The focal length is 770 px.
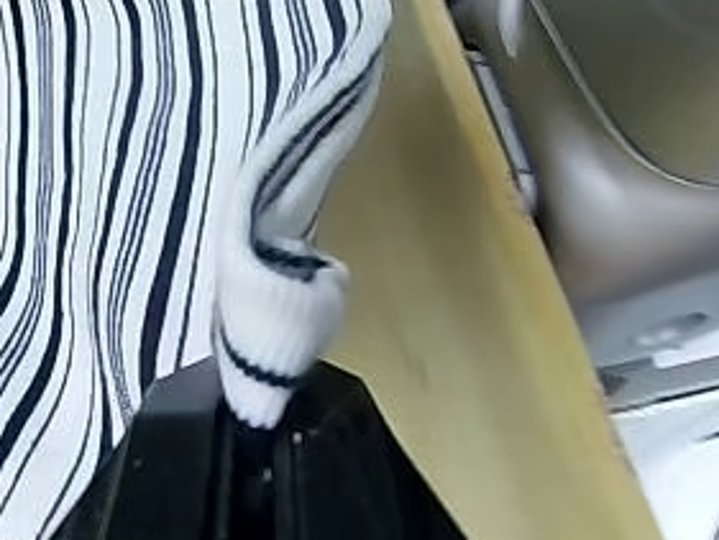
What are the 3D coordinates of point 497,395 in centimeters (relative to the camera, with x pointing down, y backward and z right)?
(3.0, -18.8, 3.3)

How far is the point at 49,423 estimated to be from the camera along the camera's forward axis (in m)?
0.167

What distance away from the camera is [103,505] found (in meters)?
0.062

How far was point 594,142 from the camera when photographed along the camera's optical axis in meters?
0.206

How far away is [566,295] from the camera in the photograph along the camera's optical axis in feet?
0.724

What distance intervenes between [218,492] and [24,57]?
0.642ft

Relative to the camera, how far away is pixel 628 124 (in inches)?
7.62

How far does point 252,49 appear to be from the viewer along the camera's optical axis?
209mm

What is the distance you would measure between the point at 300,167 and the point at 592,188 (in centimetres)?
13.7

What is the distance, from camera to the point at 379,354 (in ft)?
0.627

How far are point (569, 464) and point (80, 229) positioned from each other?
132mm

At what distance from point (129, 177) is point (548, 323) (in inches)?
4.45

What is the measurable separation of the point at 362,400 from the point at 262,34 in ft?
0.517

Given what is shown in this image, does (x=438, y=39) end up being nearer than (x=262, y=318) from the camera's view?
No

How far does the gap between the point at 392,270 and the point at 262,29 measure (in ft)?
0.241

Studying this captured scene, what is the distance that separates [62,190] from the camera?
199 millimetres

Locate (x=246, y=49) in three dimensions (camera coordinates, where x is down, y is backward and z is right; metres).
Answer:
(-0.058, -0.209, -0.030)

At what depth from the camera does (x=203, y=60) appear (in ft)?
0.690

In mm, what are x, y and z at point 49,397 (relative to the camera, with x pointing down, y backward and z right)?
(29, -170, -71)
